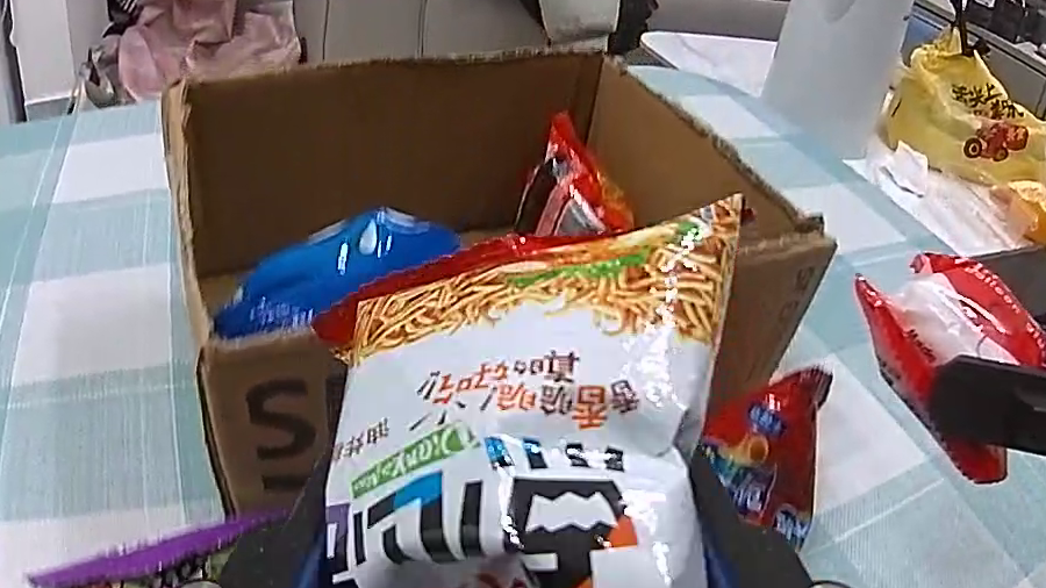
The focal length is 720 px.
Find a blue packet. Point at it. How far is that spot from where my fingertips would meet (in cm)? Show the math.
Where the fingertips would meet: pixel (513, 464), depth ≈ 13.1 cm
Blue packet: pixel (305, 279), depth ≈ 16.6 cm
Forward = object depth - fingertip depth = 16.6 - 13.1 = 3.5 cm
Right of the fingertips ≈ -5.0 cm
Down from the fingertips ≈ -3.4 cm
Distance = sqrt(forward^2 + right^2 + down^2) = sqrt(3.5^2 + (-5.0)^2 + (-3.4)^2) = 7.0 cm
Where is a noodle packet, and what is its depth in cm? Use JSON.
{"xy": [764, 442], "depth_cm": 21.4}
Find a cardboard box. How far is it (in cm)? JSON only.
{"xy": [273, 158], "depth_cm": 28.9}
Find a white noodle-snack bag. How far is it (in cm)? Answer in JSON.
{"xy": [511, 515], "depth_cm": 7.7}
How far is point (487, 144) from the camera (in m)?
0.327
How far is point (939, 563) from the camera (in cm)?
23.7
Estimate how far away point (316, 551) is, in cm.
8.3
